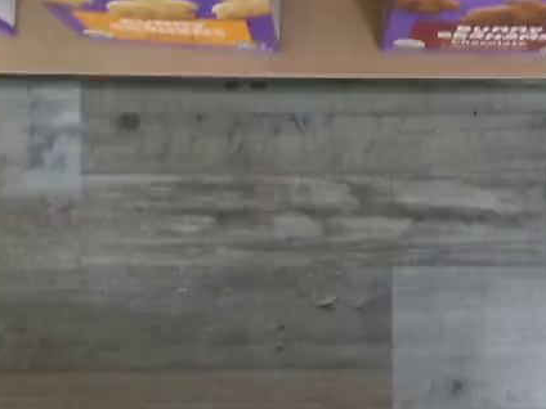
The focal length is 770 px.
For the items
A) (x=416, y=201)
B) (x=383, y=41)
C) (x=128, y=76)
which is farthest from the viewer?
(x=416, y=201)

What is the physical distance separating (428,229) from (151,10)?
277mm

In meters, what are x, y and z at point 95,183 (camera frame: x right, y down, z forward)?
(-0.140, -0.016, 0.631)

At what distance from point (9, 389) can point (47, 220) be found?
0.136 m

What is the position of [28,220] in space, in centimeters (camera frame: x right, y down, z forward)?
(-19.2, 1.3, 63.2)

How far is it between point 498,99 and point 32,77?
0.371m

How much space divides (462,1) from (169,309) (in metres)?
0.331

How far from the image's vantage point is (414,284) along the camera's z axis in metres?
0.611

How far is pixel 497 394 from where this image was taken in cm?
60.2

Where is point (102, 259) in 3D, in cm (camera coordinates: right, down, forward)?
(-13.5, 4.4, 62.7)

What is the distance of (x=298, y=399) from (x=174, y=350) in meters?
0.106

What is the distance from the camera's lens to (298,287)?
61.6cm

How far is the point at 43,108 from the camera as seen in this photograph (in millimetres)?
637

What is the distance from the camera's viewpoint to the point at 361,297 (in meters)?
0.612

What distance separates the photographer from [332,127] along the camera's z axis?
0.622 metres

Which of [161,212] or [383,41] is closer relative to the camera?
[383,41]

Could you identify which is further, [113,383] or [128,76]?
[113,383]

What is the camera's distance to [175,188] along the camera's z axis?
626mm

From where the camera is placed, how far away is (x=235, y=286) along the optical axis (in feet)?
2.031

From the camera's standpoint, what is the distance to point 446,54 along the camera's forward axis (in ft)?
1.795

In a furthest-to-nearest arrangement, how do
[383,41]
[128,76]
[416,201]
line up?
[416,201]
[128,76]
[383,41]

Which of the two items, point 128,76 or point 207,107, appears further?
point 207,107

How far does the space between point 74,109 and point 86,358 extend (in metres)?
0.197
